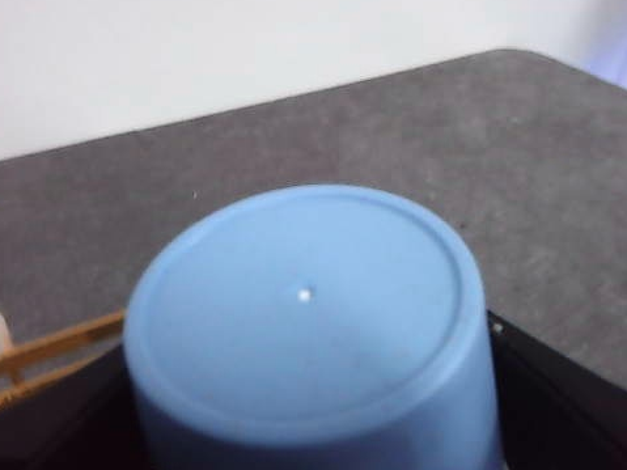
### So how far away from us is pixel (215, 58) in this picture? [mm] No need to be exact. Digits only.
612

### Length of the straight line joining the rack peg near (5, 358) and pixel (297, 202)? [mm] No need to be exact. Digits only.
97

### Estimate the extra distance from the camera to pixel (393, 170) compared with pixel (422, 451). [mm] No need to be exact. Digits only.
482

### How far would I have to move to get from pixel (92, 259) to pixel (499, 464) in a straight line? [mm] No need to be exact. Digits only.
400

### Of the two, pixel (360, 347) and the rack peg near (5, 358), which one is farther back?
rack peg near (5, 358)

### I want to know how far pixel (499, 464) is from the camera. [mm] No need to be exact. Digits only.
102

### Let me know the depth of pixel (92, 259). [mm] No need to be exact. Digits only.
450

